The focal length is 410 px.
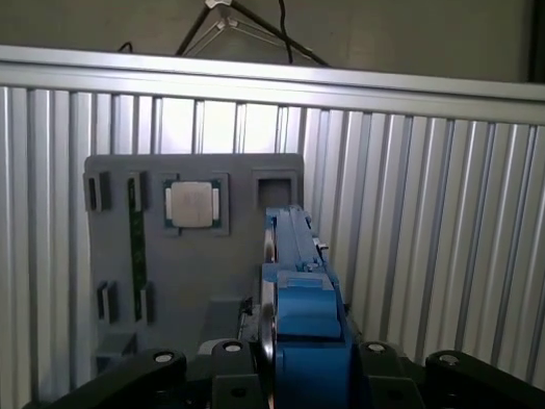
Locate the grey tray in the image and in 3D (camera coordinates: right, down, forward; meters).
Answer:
(190, 284), at (-0.080, 0.078, 0.402)

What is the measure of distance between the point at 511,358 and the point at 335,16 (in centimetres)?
102.1

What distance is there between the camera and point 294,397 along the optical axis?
11.6 centimetres

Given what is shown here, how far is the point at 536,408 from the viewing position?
0.091m

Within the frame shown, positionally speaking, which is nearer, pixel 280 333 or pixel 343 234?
pixel 280 333

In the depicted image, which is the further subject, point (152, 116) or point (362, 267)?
point (362, 267)

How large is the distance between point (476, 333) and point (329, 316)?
377mm

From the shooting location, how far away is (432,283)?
42.2 cm

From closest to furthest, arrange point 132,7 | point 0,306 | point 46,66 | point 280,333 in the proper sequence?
point 280,333 → point 46,66 → point 0,306 → point 132,7

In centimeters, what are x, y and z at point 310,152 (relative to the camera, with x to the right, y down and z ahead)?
(3.6, -5.0, 39.9)

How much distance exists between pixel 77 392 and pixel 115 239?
32.0cm

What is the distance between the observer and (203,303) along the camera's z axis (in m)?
0.406

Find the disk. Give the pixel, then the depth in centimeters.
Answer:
(294, 284), 12.9 centimeters

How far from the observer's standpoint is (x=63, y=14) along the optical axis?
1.152 metres

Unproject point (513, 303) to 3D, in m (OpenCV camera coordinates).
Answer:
(0.247, 0.102, 0.428)

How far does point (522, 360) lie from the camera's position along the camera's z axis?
0.437 m

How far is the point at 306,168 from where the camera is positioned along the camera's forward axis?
40.1 cm

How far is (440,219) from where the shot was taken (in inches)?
16.34

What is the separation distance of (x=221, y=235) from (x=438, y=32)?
3.580 ft
